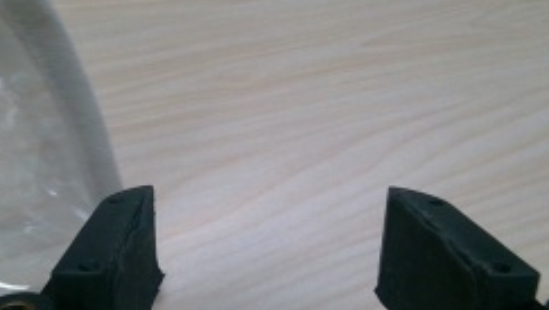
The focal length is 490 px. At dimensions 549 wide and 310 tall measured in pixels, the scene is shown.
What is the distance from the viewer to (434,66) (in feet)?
0.904

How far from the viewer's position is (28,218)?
0.599 ft

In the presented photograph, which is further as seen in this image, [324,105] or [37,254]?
[324,105]

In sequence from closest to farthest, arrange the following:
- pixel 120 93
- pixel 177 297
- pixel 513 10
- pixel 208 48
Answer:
pixel 177 297 < pixel 120 93 < pixel 208 48 < pixel 513 10

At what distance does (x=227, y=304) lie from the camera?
173 millimetres

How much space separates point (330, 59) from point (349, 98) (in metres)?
0.029

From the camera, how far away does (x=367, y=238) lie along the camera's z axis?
200 millimetres

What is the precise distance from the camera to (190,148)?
0.713 ft

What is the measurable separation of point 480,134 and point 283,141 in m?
0.097

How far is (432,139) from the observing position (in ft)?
0.791

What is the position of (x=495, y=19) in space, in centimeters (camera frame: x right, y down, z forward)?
(13.0, -7.9, 31.1)

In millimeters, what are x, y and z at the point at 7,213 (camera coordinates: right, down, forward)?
(-105, 23, 183)

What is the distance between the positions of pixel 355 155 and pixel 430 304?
144 millimetres

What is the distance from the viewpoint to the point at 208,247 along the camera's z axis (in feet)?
0.613

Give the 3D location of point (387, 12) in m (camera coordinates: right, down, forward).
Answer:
(0.065, -0.082, 0.303)

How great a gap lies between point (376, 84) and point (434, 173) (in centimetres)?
5.8

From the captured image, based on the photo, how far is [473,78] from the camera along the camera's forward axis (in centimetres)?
27.4

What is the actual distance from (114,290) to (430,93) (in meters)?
0.222

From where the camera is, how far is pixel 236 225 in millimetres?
195

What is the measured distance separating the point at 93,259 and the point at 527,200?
0.206 m

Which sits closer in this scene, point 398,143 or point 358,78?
point 398,143

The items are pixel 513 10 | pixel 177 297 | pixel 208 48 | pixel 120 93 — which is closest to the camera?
pixel 177 297

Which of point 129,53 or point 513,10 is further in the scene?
point 513,10
